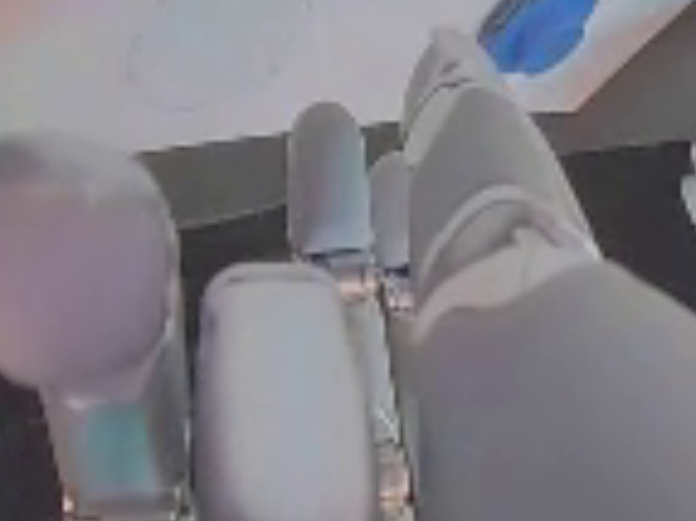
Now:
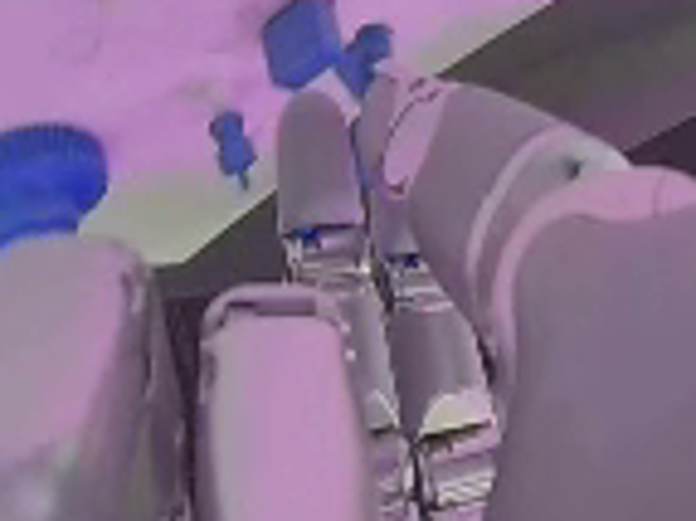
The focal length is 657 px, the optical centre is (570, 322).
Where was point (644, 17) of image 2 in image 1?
out of view
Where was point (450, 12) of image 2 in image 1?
out of view
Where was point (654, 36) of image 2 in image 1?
out of view
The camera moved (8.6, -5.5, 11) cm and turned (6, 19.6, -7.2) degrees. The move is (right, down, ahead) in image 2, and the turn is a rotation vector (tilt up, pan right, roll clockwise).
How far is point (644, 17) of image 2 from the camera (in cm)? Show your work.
Match in image 1: out of view, so can't triangulate
Estimated depth ~ 34.9 cm
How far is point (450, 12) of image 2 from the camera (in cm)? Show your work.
Match in image 1: out of view, so can't triangulate
Estimated depth ~ 24.2 cm
